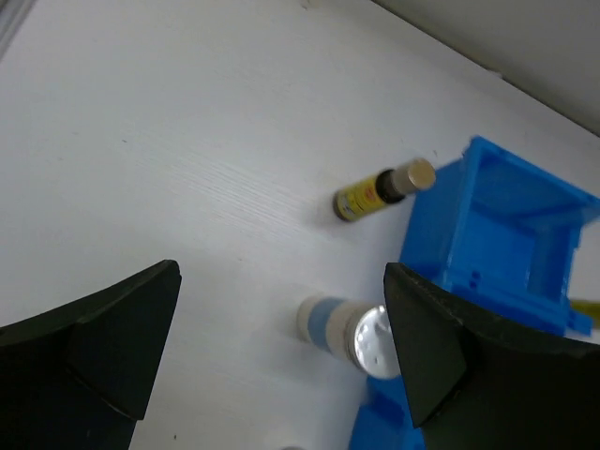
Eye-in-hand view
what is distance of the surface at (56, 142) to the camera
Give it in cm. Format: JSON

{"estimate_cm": 37.9}

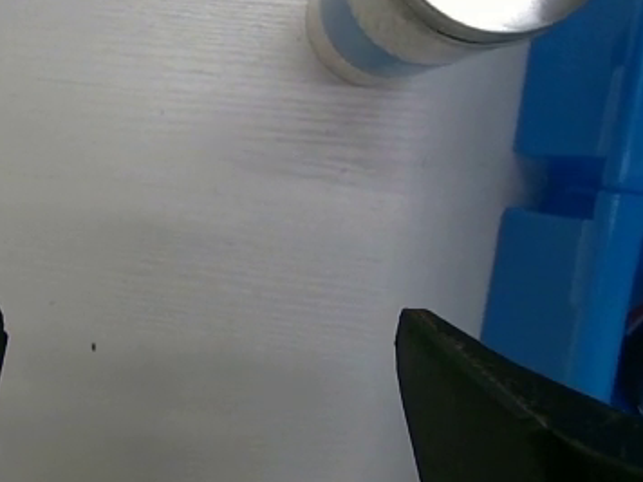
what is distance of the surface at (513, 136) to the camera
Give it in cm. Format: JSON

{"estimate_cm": 33.9}

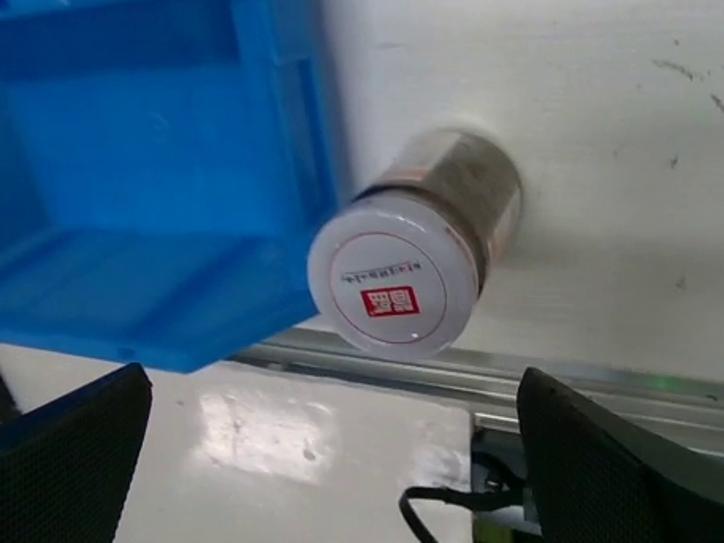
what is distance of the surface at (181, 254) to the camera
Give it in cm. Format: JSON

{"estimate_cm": 34.7}

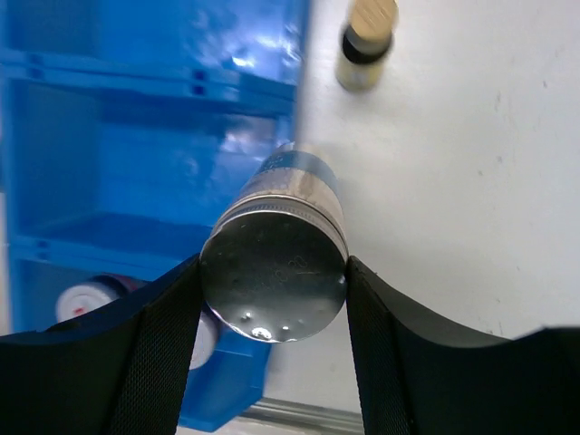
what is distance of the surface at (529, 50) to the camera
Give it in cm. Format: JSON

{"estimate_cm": 32.4}

